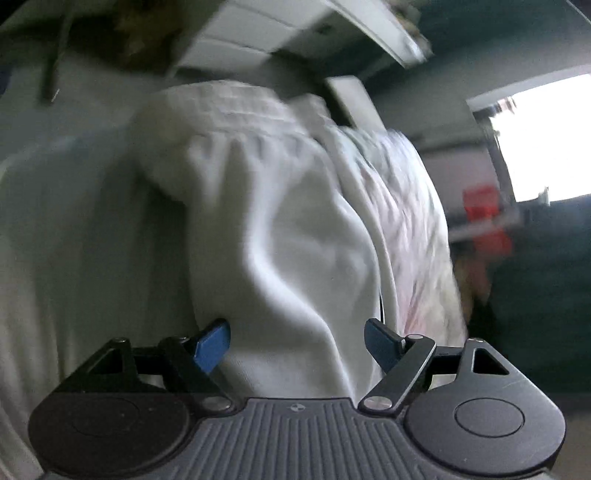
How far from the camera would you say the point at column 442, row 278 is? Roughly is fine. About 0.63 metres from the camera.
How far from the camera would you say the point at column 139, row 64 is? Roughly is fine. About 0.75 metres from the camera.
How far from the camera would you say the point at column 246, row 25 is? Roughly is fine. About 0.72 metres from the camera.
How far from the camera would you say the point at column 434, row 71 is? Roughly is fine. About 1.36 metres from the camera.
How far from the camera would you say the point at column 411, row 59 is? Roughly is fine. About 1.28 metres from the camera.
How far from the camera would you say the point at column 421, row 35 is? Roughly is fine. About 1.25 metres from the camera.
